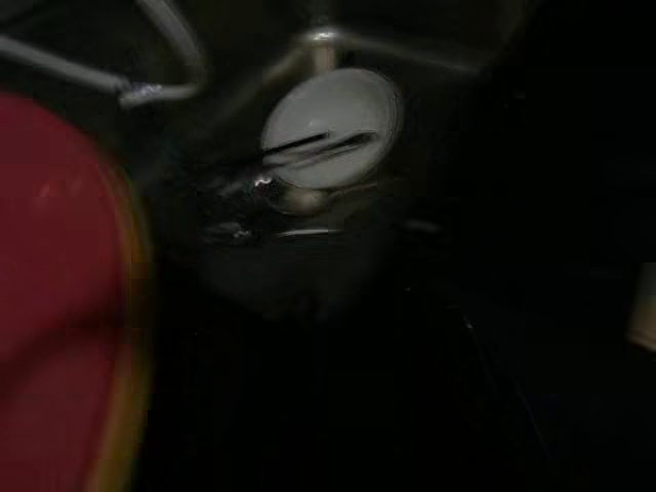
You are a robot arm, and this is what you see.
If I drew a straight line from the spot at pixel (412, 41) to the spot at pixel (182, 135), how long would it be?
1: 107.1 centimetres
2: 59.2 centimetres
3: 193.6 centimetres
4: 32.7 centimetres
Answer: 4
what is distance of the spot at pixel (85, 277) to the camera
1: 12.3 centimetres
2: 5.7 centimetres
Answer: 1
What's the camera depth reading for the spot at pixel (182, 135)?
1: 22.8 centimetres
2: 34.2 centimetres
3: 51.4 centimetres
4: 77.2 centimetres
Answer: 3
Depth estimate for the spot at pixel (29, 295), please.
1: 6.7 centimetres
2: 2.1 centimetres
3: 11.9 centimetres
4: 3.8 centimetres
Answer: 3
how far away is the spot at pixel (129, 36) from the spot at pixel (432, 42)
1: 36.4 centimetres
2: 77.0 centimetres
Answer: 1
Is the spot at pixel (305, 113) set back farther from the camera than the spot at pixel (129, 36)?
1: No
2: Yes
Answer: 2
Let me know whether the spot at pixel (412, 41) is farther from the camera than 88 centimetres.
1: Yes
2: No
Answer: 2
